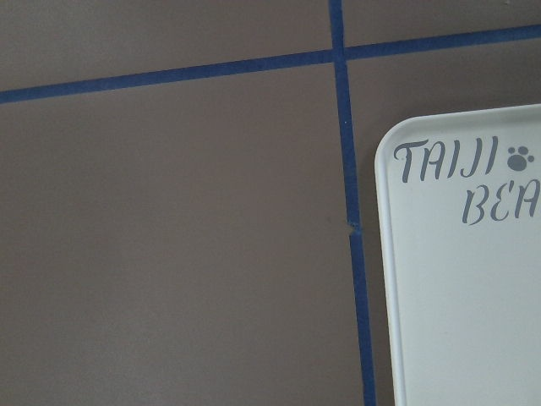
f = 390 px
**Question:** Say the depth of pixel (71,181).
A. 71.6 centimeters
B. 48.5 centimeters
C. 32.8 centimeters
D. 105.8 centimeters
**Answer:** C. 32.8 centimeters

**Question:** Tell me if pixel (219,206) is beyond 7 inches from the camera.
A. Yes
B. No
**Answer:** A. Yes

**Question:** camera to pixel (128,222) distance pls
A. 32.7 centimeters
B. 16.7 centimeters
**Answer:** A. 32.7 centimeters

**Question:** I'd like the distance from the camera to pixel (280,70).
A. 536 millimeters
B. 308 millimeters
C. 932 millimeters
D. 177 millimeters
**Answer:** B. 308 millimeters

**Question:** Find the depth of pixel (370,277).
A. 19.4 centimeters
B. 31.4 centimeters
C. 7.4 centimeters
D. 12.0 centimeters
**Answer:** B. 31.4 centimeters

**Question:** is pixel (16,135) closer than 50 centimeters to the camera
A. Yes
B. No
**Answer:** A. Yes

